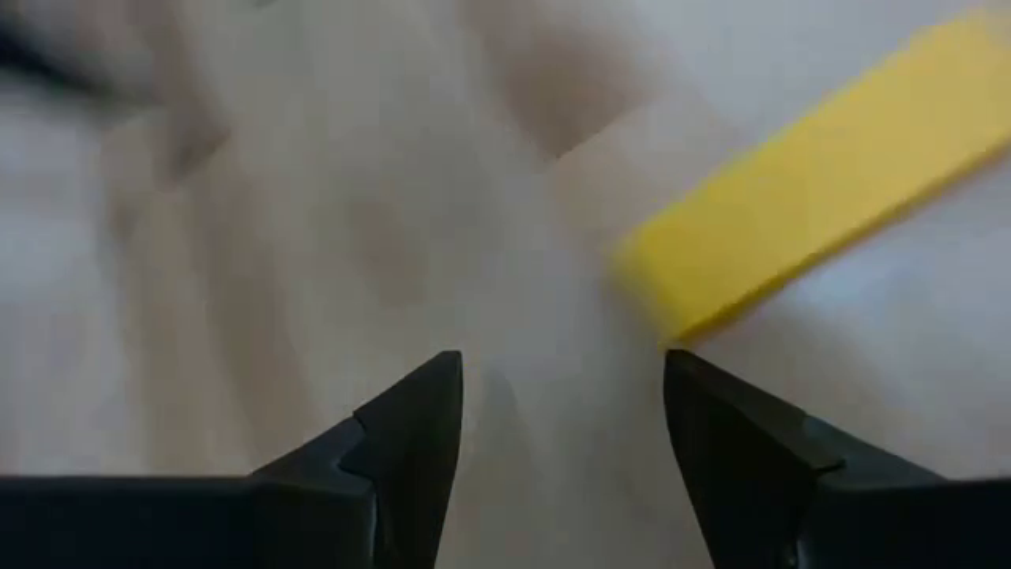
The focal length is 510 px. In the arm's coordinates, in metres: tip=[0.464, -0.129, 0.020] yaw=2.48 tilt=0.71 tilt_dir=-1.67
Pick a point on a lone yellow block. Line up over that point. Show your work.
Lone yellow block: at (822, 174)
Spot straight below the gripper: (586, 377)
Error right in the image ≈ 0.055 m
Error up in the image ≈ 0.042 m
Image right, in the arm's axes = (cos(yaw), sin(yaw)) = (cos(2.48), sin(2.48)) = (-0.789, 0.614)
Image up, in the arm's axes = (-sin(yaw), cos(yaw)) = (-0.614, -0.789)
Move = error right × image right + error up × image up = 0.055 × (-0.789, 0.614) + 0.042 × (-0.614, -0.789) = (-0.069, 0.001) m
New position = tip + move = (0.464, -0.129) + (-0.069, 0.001) = (0.395, -0.128) m
Length of the move = √((-0.069)² + 0.001²) = 0.069 m
Lined up before moving (within 0.02 m)? 0.069 ≥ 0.02, so no
